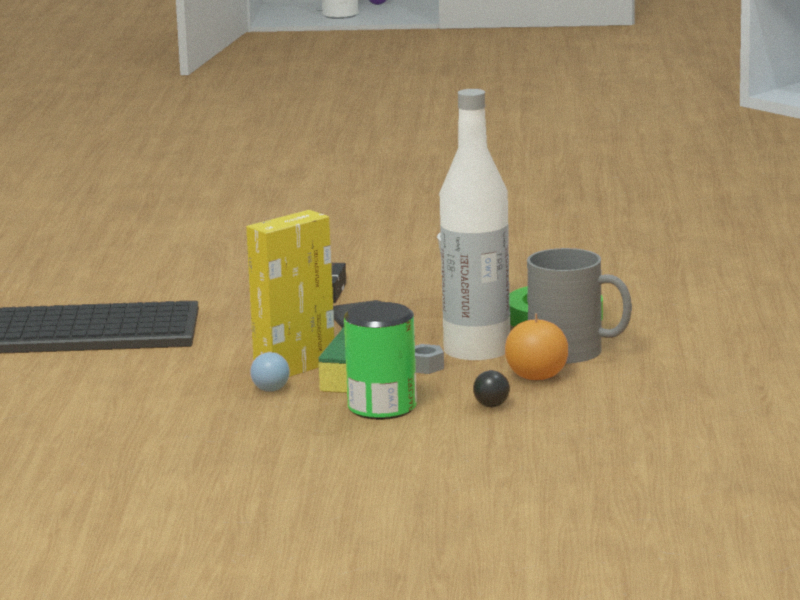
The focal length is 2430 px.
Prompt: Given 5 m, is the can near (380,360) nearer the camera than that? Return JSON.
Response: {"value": true}

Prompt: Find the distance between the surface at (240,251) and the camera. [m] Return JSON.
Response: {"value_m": 3.15}

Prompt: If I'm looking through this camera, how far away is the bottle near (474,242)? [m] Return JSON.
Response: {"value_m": 2.70}

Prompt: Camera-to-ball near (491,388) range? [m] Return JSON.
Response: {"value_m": 2.58}

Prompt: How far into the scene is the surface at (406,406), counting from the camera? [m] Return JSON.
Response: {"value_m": 2.58}

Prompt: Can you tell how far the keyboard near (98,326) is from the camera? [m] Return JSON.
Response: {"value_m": 2.84}

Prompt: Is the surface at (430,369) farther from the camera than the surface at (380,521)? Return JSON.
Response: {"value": true}

